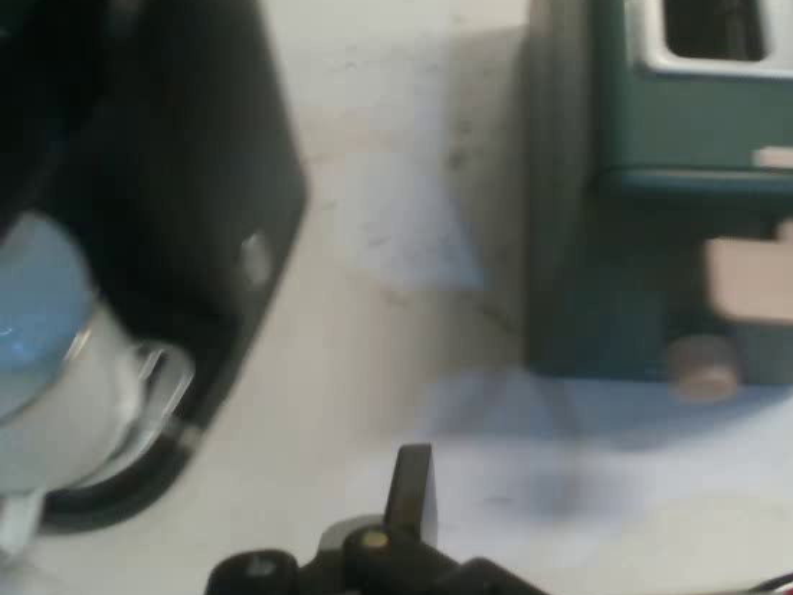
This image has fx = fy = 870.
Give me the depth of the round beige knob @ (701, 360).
Approx. 34.4 cm.

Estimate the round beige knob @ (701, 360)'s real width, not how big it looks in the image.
Approx. 2.6 cm.

